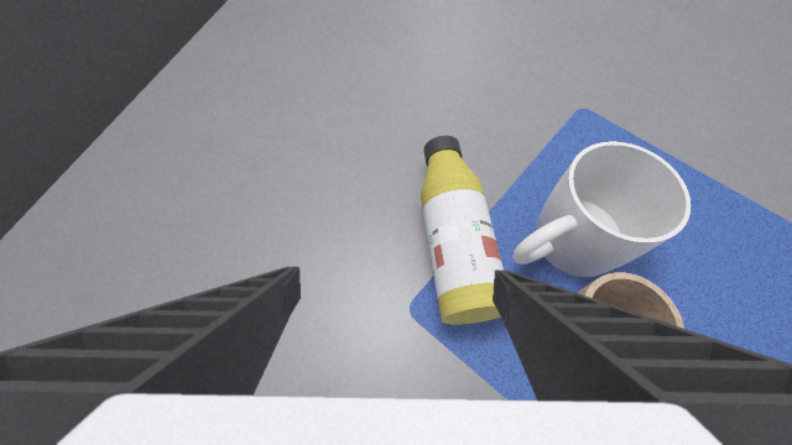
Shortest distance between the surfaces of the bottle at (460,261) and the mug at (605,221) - 0.9 centimeters
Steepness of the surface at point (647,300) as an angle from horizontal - 90°
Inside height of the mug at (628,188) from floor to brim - 6.7 centimeters
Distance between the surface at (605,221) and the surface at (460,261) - 14.1 centimeters
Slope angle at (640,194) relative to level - 88°
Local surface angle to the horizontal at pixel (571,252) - 87°
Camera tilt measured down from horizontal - 63°
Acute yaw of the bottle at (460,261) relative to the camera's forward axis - 8°
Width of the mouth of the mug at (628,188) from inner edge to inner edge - 6.9 centimeters
